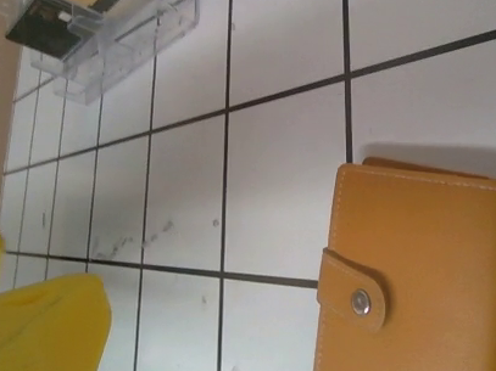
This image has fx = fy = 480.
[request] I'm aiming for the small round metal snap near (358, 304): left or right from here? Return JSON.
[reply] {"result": "right"}
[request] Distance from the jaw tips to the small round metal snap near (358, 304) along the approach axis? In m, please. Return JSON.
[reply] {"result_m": 0.066}
